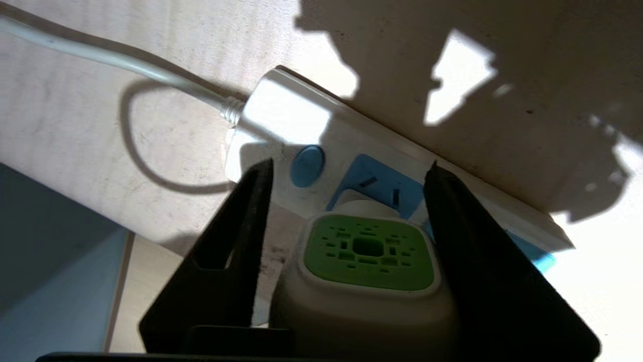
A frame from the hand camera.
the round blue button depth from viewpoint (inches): 6
